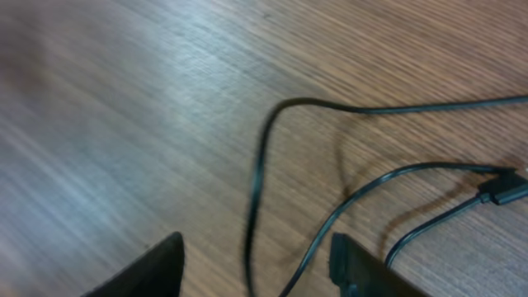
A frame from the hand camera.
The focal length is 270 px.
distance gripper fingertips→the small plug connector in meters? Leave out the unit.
0.131
